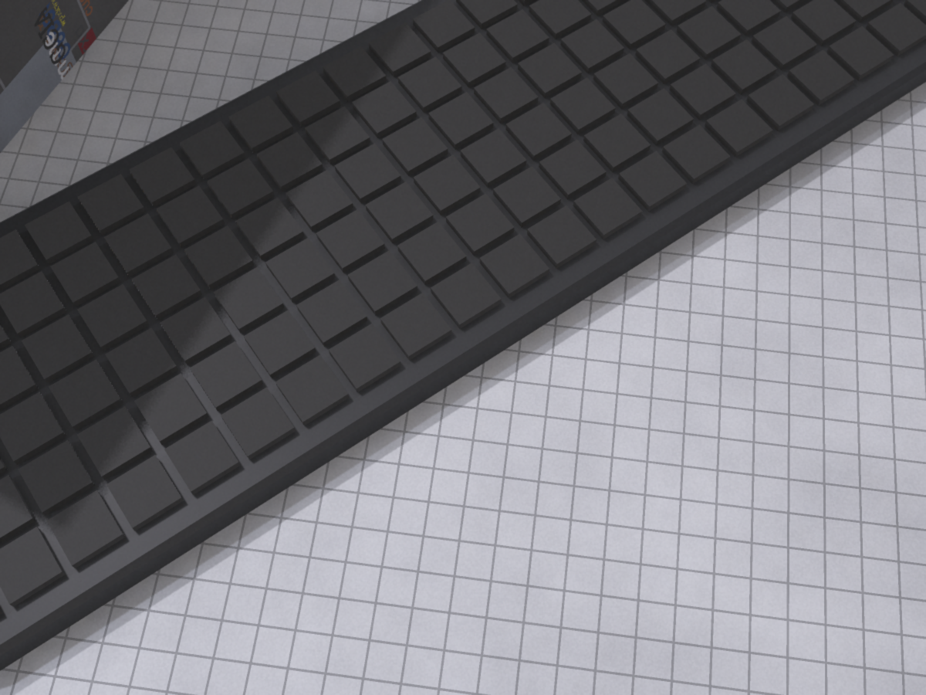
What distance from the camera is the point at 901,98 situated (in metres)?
0.412

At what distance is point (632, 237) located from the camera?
14.56 inches

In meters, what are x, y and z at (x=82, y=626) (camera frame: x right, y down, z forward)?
(-0.110, 0.081, 0.328)

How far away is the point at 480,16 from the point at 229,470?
18.8 centimetres

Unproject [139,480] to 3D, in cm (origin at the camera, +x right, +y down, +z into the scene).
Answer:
(-9.4, 3.9, 32.9)

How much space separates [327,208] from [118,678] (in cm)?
15.7

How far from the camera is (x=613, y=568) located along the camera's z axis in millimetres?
335

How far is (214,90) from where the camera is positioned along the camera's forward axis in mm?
414

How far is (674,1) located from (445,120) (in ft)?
0.323

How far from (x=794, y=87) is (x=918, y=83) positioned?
0.052 metres

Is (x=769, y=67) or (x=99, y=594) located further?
(x=769, y=67)

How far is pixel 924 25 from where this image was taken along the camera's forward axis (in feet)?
1.331

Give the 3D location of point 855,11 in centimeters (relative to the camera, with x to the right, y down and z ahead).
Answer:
(14.2, -12.1, 40.9)

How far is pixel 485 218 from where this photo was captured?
369mm

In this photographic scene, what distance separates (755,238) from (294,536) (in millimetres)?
183

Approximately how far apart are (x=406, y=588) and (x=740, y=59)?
0.217 meters

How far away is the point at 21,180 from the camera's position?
39.6 centimetres

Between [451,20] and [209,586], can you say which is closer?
[209,586]

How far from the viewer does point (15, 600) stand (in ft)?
1.030

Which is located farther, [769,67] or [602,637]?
[769,67]

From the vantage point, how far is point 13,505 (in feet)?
1.070
